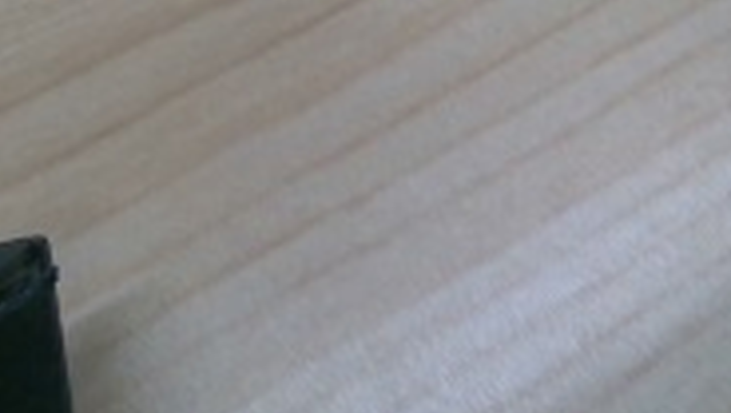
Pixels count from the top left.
camera depth of the point at (x=33, y=204) (cm) ... 11
the point at (x=37, y=291) depth (from camera) (cm) ... 8
the point at (x=85, y=248) camera distance (cm) ... 11
the point at (x=141, y=9) camera depth (cm) ... 13
the point at (x=65, y=156) range from camera (cm) ... 12
lens-to-point at (x=367, y=69) distance (cm) ... 12
